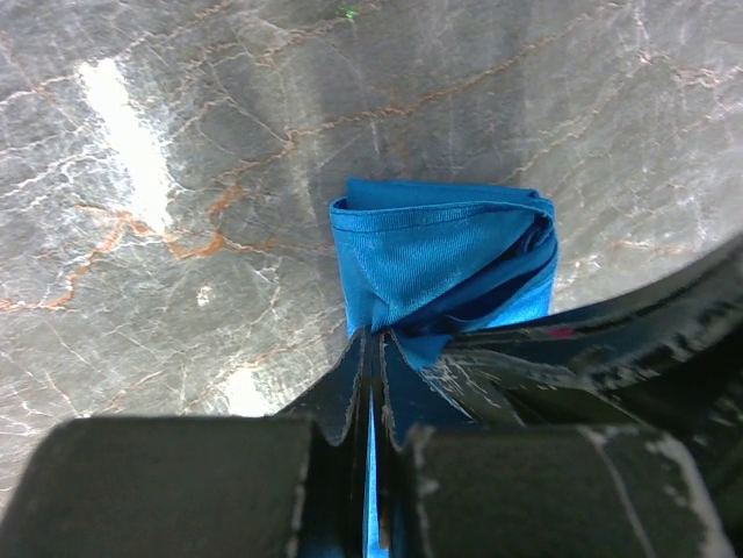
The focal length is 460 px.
### What is the separation between the fingertips and the blue cloth at column 442, row 260?
3.5 centimetres.

